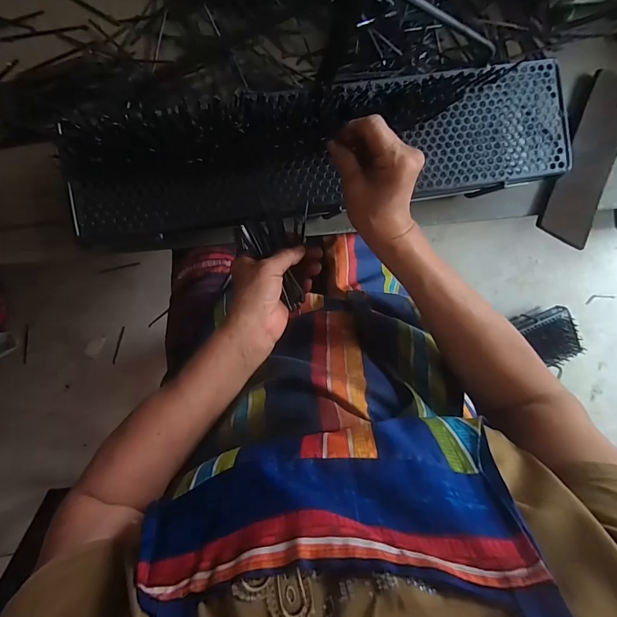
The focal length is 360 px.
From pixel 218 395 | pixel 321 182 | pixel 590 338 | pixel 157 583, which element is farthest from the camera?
pixel 590 338

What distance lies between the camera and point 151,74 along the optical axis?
17.22 inches

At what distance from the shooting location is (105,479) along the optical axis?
1.023 ft

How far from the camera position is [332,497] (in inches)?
9.21

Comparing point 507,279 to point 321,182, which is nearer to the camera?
point 321,182

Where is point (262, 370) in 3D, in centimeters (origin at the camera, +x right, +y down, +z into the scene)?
(-5.1, 6.3, 37.8)

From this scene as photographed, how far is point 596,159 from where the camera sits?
55.8 centimetres

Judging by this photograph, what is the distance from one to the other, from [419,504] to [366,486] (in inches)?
1.24

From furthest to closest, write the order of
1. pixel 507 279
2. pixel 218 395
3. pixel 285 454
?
pixel 507 279 → pixel 218 395 → pixel 285 454

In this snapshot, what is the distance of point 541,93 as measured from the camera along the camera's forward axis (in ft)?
1.475

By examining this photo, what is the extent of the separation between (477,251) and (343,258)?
733mm

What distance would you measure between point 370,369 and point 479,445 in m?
0.121

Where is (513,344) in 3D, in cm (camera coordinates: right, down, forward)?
(18.6, 3.1, 34.5)

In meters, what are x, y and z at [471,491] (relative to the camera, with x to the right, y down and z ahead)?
(0.098, 0.111, 0.237)

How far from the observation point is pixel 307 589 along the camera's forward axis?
19.3cm

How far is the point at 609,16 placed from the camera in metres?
0.528

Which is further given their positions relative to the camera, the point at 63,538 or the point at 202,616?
the point at 63,538

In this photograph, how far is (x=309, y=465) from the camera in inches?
9.92

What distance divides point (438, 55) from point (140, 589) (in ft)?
2.160

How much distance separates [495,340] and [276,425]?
21.5cm

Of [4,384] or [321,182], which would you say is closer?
[321,182]

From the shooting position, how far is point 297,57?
1.548 ft
